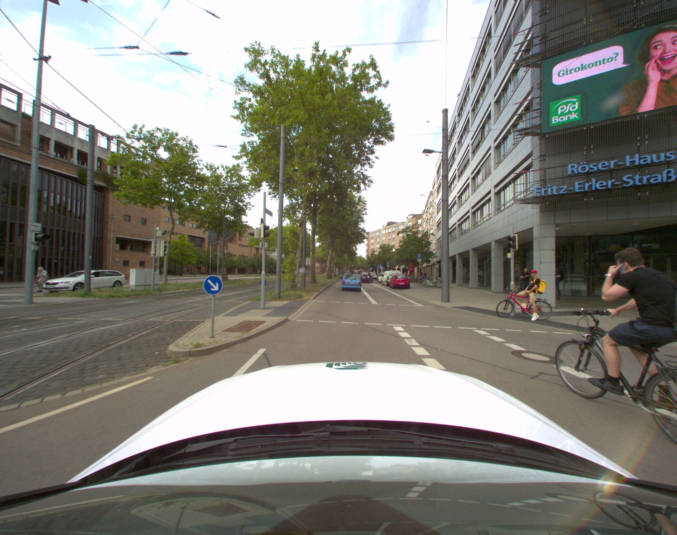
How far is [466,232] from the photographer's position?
2581cm

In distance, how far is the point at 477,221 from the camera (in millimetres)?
22629

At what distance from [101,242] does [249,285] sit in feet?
80.9

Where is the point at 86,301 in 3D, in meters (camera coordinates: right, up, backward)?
(-12.47, -1.72, -12.32)

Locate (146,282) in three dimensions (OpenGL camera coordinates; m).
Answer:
(-13.48, -1.14, -17.35)

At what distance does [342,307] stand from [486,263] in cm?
2296

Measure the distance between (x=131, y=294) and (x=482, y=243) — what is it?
25.1 meters

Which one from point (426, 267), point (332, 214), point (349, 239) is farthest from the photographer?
point (426, 267)

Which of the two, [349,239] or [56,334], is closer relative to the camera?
[56,334]

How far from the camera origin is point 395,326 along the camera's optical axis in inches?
297

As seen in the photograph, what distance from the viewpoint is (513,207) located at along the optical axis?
1498cm

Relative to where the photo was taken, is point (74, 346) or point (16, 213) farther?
point (16, 213)

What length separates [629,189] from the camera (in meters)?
9.93

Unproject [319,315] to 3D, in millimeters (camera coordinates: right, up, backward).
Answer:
(-831, -1714, -8863)

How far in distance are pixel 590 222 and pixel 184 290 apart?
25291mm

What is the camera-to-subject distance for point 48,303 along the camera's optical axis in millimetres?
11578

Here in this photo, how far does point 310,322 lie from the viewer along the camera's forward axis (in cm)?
759

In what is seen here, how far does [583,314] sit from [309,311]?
790 cm

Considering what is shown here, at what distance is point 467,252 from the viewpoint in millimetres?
28298

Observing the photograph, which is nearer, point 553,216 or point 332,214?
point 553,216

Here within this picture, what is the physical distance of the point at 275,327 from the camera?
6742mm

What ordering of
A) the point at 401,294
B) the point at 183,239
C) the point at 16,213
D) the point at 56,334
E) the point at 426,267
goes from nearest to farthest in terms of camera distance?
the point at 56,334, the point at 401,294, the point at 16,213, the point at 183,239, the point at 426,267

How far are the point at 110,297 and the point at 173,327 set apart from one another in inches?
394
